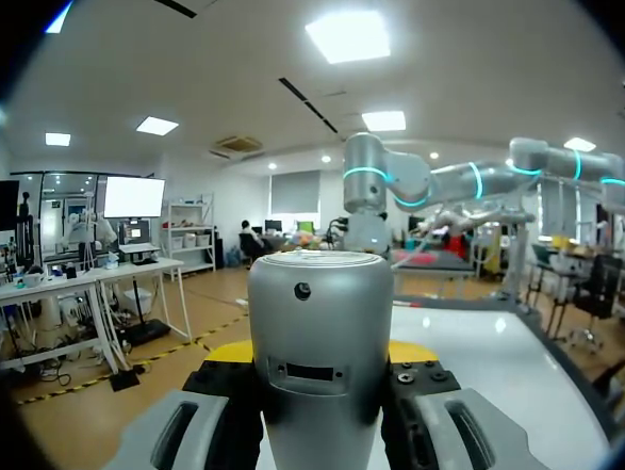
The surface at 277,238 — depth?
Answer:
522.7 centimetres
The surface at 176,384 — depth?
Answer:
108.3 centimetres
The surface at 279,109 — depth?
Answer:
275.3 centimetres
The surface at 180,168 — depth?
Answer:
416.7 centimetres
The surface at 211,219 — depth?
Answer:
474.6 centimetres
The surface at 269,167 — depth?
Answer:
529.8 centimetres
